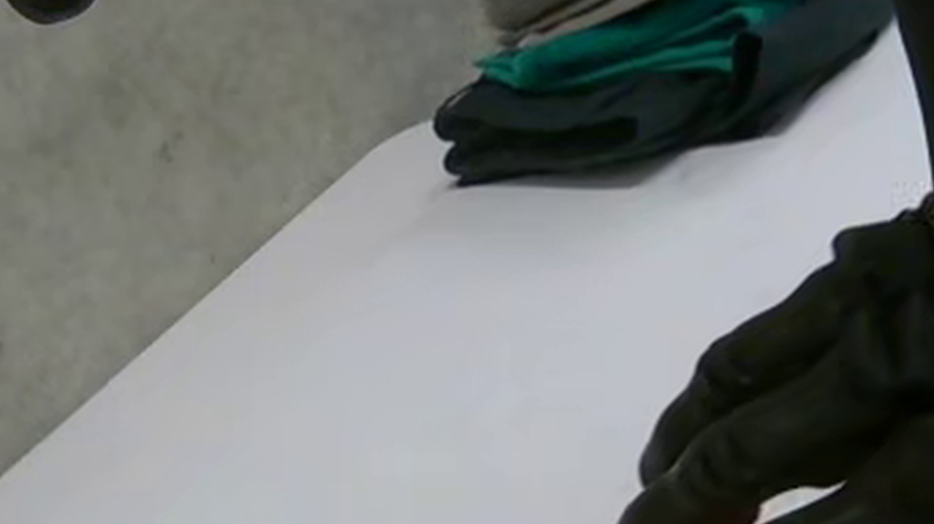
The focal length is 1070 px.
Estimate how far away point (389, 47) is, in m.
1.017
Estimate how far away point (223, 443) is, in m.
0.549
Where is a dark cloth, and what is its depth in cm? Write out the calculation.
Position in the image: (506, 131)
Opposite edges: (449, 152), (869, 41)
Span in the image = √((869 − 449)² + (152 − 41)²) = 434 px
Physical span ≈ 27.2 cm
Distance = focal length × physical span / span in the image = 1070 × 27.2 / 434 = 67.1 cm
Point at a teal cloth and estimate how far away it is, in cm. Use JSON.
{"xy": [688, 33], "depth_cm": 61.9}
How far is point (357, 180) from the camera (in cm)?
90.6
